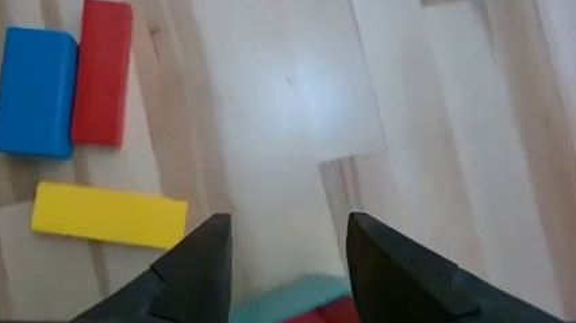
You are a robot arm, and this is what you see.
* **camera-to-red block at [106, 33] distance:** 22.7cm
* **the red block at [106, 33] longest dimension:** 7.5cm
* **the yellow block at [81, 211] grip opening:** 2.6cm
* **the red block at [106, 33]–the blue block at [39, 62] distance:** 3.7cm
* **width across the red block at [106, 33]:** 2.4cm
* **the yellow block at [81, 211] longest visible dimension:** 7.4cm
